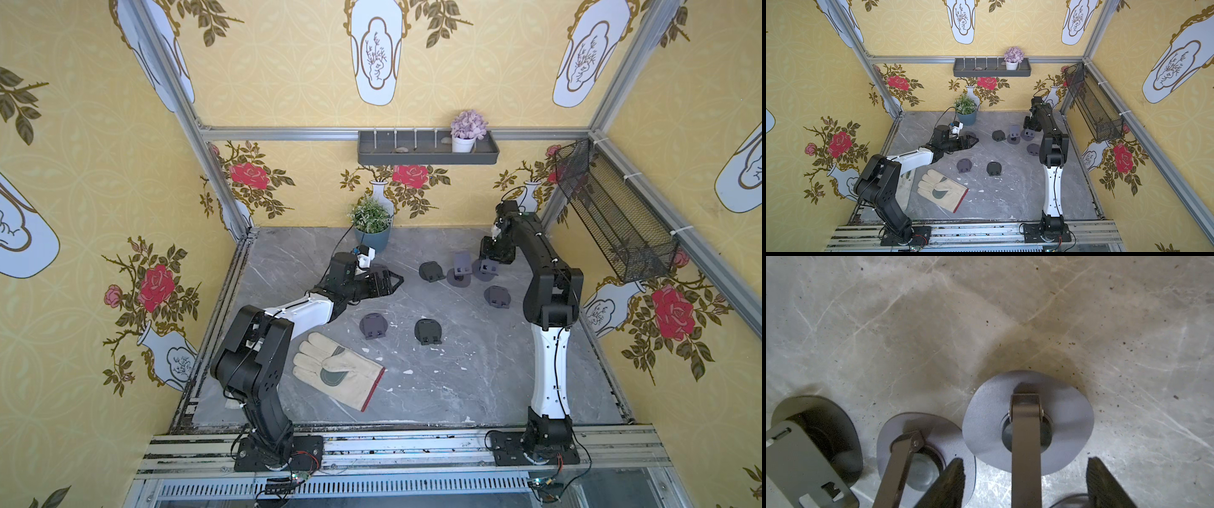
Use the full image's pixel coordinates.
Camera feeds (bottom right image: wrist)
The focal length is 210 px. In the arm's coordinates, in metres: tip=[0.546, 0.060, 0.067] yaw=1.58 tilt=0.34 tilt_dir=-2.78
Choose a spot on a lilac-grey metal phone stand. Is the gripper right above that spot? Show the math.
Lilac-grey metal phone stand: pixel (1027, 421)
Spot straight below the gripper: (1023, 467)
Gap right in the image ≈ 0.000 m
Gap up in the image ≈ 0.013 m
Image right, in the arm's axes = (cos(yaw), sin(yaw)) = (cos(1.58), sin(1.58)) = (-0.009, 1.000)
Image up, in the arm's axes = (-sin(yaw), cos(yaw)) = (-1.000, -0.009)
Move = gap right * image right + gap up * image up = 0.000 * (-0.009, 1.000) + 0.013 * (-1.000, -0.009) = (-0.013, 0.000) m
Target = tip + move = (0.546, 0.060) + (-0.013, 0.000) = (0.533, 0.060) m
Length of the move = sqrt((-0.013)^2 + 0.000^2) = 0.013 m
Lined up (within 0.02 m)? 0.013 < 0.02, so yes
